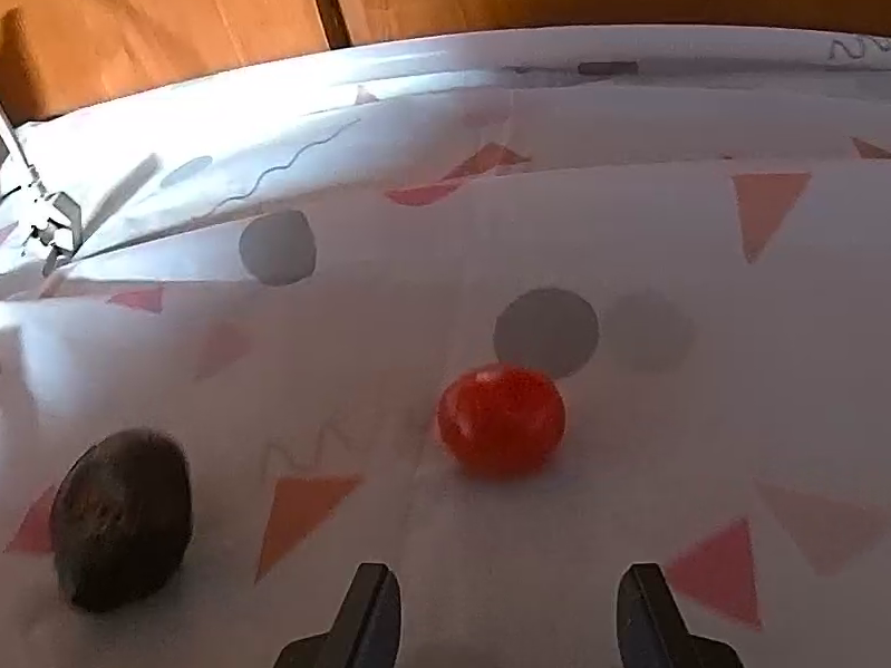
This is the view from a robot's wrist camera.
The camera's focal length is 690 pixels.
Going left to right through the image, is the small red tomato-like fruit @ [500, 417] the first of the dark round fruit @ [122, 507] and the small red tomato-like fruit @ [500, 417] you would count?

no

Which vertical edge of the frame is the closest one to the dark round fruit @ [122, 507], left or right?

left

